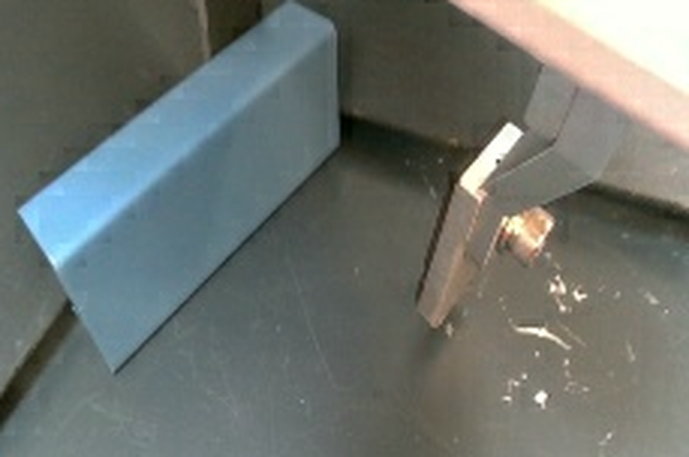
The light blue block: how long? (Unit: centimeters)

Around 9.9 centimetres long.

